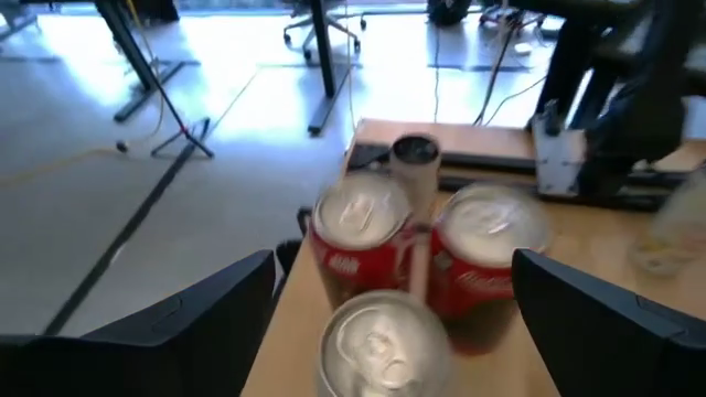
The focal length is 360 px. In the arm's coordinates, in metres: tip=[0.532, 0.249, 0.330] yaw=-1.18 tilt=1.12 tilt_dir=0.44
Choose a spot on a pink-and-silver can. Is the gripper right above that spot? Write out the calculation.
Pink-and-silver can: at (384, 347)
Going straight down, the gripper lands at: (395, 349)
Gap right in the image ≈ -0.005 m
Gap up in the image ≈ 0.001 m
Image right, in the arm's axes = (cos(yaw), sin(yaw)) = (cos(-1.18), sin(-1.18)) = (0.381, -0.925)
Image up, in the arm's axes = (-sin(yaw), cos(yaw)) = (0.925, 0.381)
Move = gap right × image right + gap up × image up = -0.005 × (0.381, -0.925) + 0.001 × (0.925, 0.381) = (-0.001, 0.005) m
New position = tip + move = (0.532, 0.249) + (-0.001, 0.005) = (0.531, 0.254) m
Length of the move = √((-0.001)² + 0.005²) = 0.005 m
Lined up (within 0.02 m)? 0.005 < 0.02, so yes
